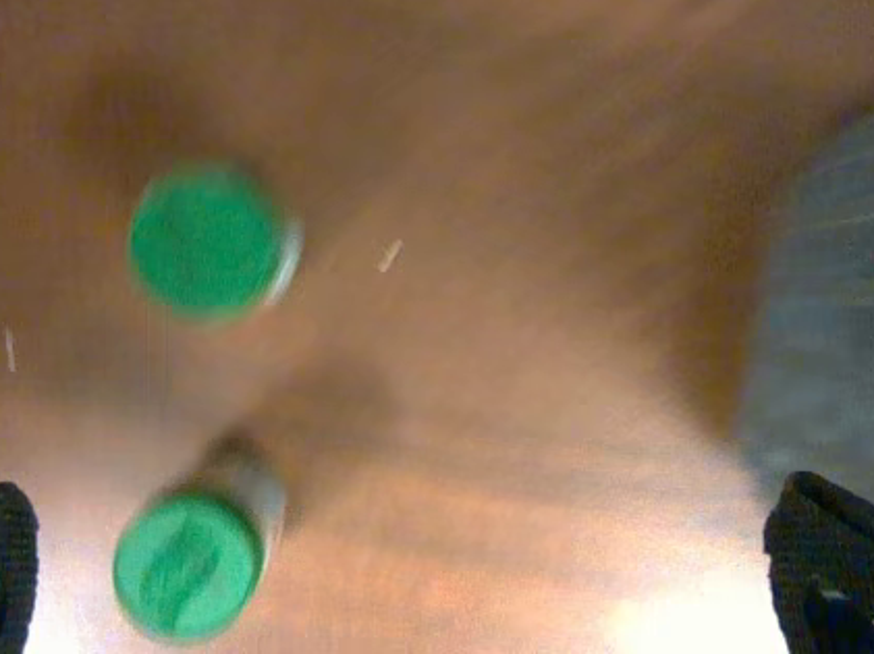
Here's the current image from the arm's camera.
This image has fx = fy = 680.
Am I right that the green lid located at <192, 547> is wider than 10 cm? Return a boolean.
False
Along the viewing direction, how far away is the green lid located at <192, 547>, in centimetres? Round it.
It's roughly 31 cm from the lens.
